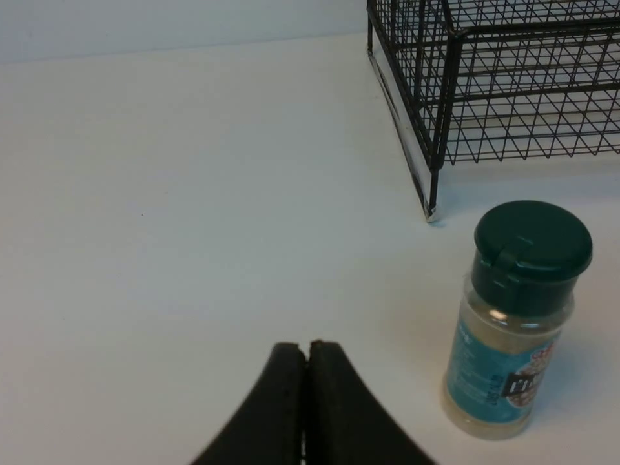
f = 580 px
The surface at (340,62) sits 534 millimeters from the camera.
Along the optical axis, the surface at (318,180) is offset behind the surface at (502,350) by 186 millimeters.
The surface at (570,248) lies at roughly 194 millimeters from the camera.
